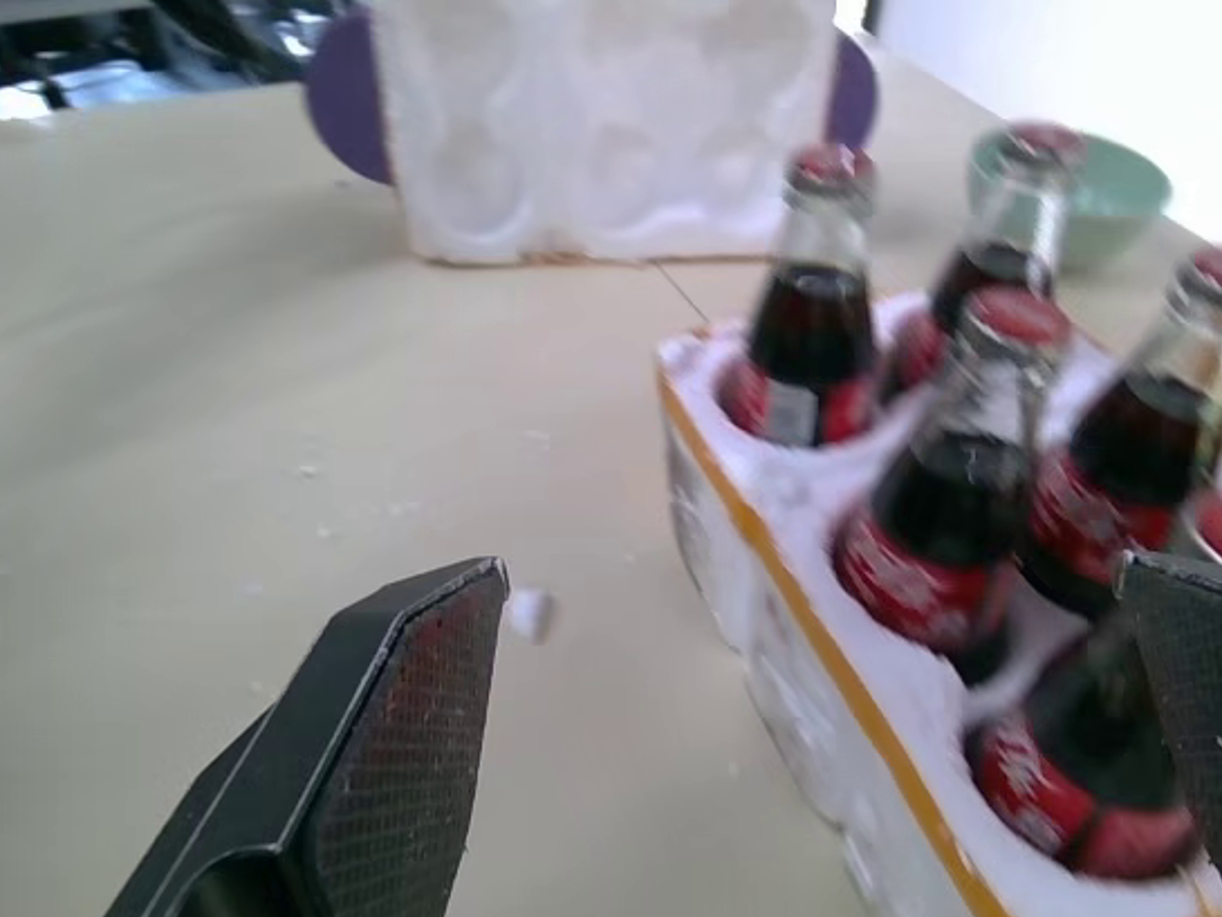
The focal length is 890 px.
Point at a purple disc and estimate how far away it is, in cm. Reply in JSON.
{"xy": [341, 77], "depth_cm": 48.8}
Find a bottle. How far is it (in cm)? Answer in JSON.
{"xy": [924, 550], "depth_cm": 24.5}
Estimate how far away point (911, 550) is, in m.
0.248
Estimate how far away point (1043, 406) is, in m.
0.228
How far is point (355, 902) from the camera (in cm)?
6.3
